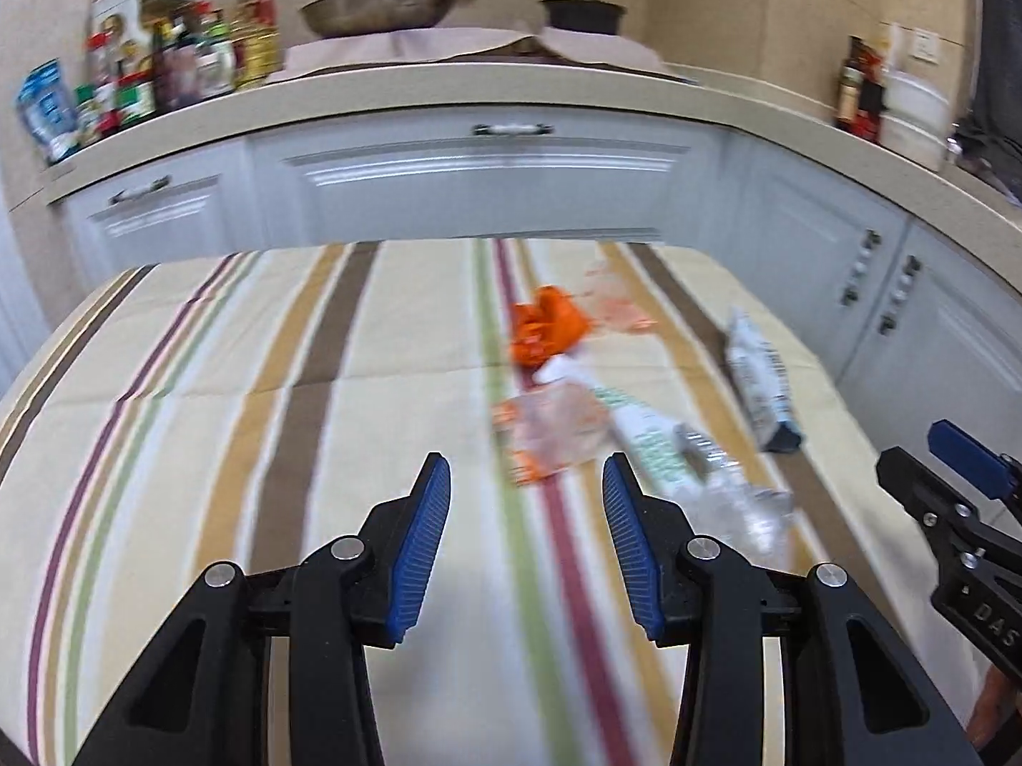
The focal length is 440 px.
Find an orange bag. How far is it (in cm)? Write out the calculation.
Location: (548, 325)
Edges: (510, 349), (574, 304)
Apparent size = √((574 - 510)² + (349 - 304)²) = 78 px
Real size ≈ 5.0 cm
Distance = focal length · real size / apparent size = 440 · 5.0 / 78 = 28.2 cm
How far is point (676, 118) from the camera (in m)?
0.640
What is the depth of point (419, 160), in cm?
58.6
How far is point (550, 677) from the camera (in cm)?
13.9
